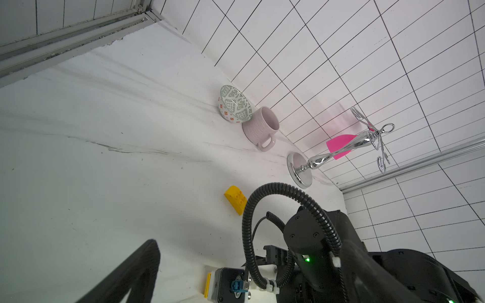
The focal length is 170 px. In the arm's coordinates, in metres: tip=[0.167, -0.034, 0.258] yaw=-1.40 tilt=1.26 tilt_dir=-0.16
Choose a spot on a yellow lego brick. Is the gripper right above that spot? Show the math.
Yellow lego brick: pixel (235, 196)
Where the gripper would land: (125, 273)
Gap right in the picture ≈ 0.163 m
Gap up in the picture ≈ 0.146 m
Picture right, in the arm's axes = (cos(yaw), sin(yaw)) = (cos(-1.40), sin(-1.40)) = (0.170, -0.985)
Picture up, in the arm's axes = (-sin(yaw), cos(yaw)) = (0.985, 0.170)
Move = gap right × picture right + gap up × picture up = 0.163 × (0.170, -0.985) + 0.146 × (0.985, 0.170) = (0.172, -0.136) m
Target = tip + move = (0.167, -0.034) + (0.172, -0.136) = (0.339, -0.170) m
Length of the move = √(0.172² + (-0.136)²) = 0.219 m
Lined up (within 0.02 m)? 0.219 ≥ 0.02, so no
